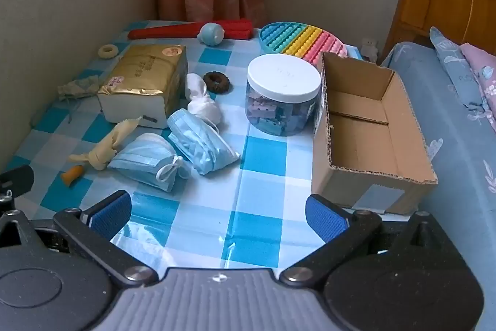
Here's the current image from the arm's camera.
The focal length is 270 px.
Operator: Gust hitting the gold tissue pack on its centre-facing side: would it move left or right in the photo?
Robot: Left.
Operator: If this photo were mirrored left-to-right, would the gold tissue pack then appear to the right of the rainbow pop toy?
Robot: Yes.
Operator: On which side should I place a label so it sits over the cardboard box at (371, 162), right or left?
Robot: Right.
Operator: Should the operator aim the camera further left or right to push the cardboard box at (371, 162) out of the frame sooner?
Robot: Left.
